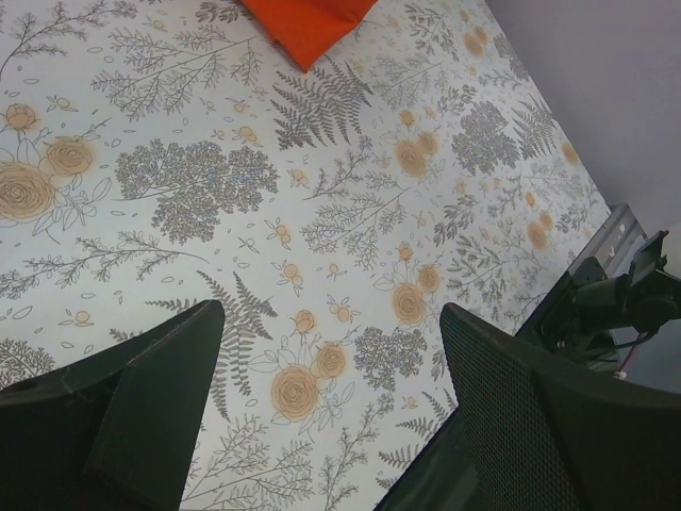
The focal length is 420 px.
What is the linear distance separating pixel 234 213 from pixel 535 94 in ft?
1.91

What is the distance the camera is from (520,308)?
498mm

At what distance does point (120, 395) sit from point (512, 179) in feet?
1.91

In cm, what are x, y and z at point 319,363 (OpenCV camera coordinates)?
(-1.0, 8.6, 34.4)

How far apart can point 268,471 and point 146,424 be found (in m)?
0.24

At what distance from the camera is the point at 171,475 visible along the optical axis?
105mm

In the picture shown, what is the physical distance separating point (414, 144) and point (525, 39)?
387 mm

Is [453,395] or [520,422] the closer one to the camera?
[520,422]

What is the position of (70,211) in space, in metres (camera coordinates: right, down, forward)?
(-0.179, -0.033, 0.283)

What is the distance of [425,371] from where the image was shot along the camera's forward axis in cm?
39.7

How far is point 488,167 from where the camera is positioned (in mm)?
548

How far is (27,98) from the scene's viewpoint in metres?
0.29

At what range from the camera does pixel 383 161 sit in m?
0.45

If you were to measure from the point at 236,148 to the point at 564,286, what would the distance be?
45.9cm

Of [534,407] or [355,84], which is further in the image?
[355,84]

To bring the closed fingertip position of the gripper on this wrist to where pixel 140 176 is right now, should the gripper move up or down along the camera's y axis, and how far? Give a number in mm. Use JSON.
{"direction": "up", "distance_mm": 81}

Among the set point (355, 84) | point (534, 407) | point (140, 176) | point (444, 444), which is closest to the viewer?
point (534, 407)

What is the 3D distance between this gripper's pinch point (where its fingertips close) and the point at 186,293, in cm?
18.9

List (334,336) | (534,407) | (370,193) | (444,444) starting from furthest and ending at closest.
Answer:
(370,193), (444,444), (334,336), (534,407)

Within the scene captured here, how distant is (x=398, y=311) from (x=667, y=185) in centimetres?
57.1

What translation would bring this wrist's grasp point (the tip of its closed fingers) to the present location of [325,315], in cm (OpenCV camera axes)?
(-0.5, 3.0, 21.0)

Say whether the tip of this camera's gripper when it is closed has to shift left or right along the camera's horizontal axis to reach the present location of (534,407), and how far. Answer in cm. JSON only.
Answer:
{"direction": "right", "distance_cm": 4.0}

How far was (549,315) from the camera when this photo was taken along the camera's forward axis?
20.22 inches

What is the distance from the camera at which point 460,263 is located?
18.32 inches

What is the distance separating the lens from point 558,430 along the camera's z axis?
0.231 feet

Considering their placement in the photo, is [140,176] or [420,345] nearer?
[140,176]

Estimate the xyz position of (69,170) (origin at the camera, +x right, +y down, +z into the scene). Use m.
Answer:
(-0.184, -0.062, 0.290)
